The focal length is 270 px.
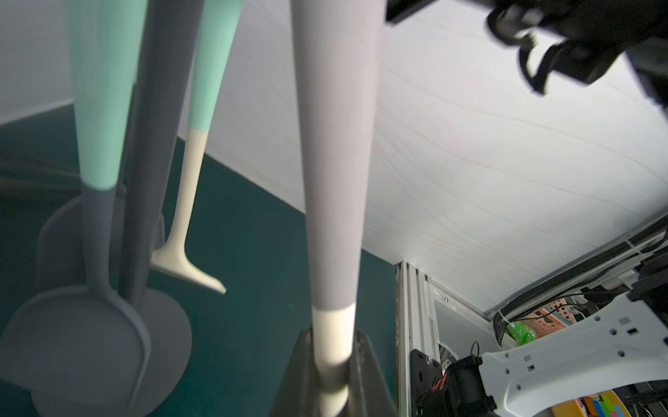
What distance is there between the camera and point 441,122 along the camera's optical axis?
19.03 inches

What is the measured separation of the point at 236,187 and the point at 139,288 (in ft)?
1.35

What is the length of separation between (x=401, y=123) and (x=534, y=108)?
0.22m

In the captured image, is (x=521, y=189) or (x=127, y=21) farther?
(x=521, y=189)

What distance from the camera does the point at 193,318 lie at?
36.3cm

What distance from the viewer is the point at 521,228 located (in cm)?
56.7

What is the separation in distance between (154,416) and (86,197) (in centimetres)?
29.1

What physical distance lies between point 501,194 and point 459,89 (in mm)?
219

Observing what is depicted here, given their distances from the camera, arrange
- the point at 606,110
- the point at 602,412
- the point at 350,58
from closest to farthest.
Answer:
1. the point at 350,58
2. the point at 606,110
3. the point at 602,412

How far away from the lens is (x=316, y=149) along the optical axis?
1.80 inches

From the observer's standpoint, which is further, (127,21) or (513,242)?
(513,242)

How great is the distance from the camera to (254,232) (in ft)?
1.64

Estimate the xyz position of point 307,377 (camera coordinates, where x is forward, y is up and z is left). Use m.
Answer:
(0.066, -0.037, 0.006)

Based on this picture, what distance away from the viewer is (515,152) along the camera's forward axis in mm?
487

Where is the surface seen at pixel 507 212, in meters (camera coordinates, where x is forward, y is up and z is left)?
(0.553, -0.007, -0.356)

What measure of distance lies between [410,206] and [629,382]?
1.243 feet

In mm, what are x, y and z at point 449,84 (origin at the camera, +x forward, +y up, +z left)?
(448, 198, -197)

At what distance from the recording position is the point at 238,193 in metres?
0.54

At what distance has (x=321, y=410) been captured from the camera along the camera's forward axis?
6.7 centimetres

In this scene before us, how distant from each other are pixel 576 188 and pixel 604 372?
1.122 feet

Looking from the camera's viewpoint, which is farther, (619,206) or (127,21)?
(619,206)

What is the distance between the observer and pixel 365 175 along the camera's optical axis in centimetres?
5.0

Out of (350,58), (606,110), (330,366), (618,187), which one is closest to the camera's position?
(350,58)
